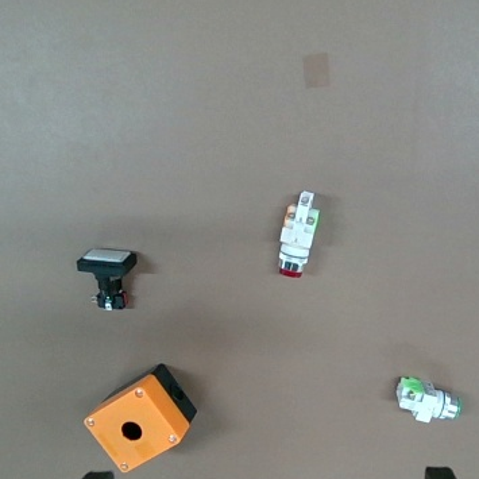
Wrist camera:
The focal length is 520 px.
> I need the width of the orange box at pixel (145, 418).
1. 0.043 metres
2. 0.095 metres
2
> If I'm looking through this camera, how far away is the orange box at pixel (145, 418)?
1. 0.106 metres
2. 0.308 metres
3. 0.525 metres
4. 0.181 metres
3
